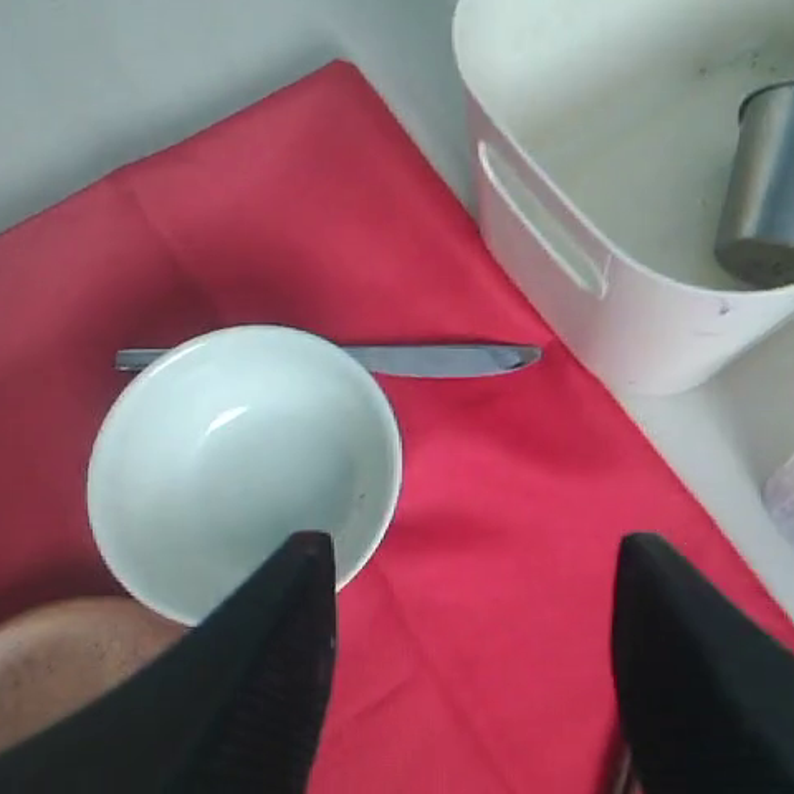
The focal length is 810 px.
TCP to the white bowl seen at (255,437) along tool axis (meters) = 0.25
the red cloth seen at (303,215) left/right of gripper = left
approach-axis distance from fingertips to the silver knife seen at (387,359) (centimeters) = 28
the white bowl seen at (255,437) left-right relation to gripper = left
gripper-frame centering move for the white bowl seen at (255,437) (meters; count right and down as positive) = -0.10, 0.09
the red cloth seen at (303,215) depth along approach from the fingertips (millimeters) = 328
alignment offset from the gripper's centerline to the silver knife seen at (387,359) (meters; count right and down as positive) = -0.04, 0.06
